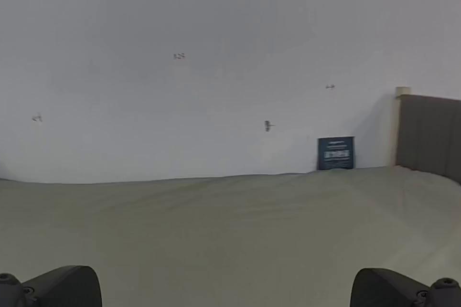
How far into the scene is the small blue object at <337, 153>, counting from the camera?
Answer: 113.9 centimetres
